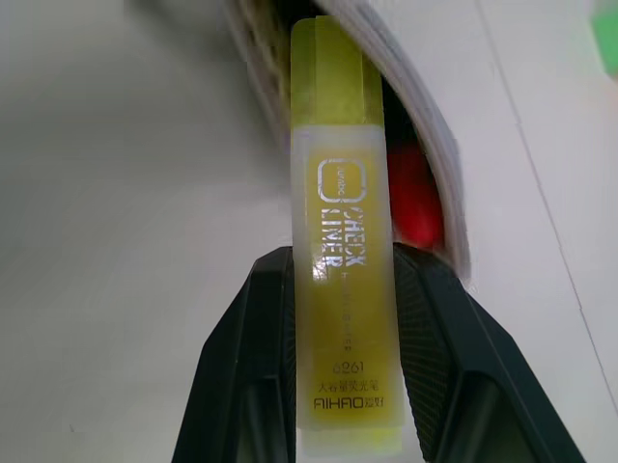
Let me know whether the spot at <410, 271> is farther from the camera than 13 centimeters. no
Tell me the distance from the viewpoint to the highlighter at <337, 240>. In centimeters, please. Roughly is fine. 9 centimeters
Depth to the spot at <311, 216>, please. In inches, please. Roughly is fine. 4 inches
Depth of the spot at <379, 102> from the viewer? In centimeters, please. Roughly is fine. 10 centimeters
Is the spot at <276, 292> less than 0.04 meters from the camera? no
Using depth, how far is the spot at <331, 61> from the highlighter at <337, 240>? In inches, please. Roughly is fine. 2 inches
